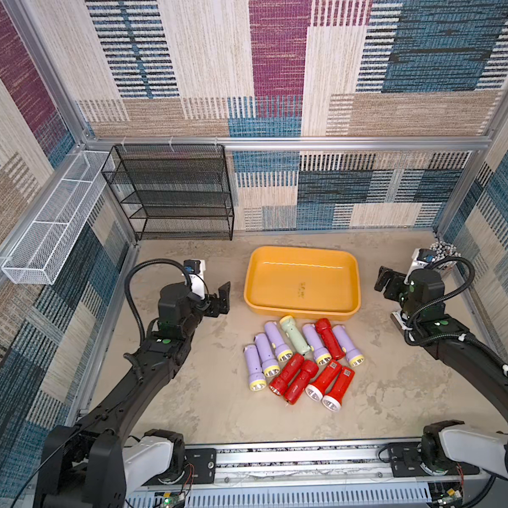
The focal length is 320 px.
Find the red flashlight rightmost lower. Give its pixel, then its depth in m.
(332, 400), 0.798 m
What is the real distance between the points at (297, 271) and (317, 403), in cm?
44.4
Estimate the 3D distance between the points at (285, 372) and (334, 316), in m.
0.219
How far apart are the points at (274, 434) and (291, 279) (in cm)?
46.2
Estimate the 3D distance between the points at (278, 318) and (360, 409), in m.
0.327
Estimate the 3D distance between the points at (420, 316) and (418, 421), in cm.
33.8
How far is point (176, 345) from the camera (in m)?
0.613
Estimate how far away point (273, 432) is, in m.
0.797
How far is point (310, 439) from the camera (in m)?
0.785
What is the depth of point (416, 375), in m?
0.884
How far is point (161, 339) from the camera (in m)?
0.629
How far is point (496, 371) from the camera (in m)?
0.500
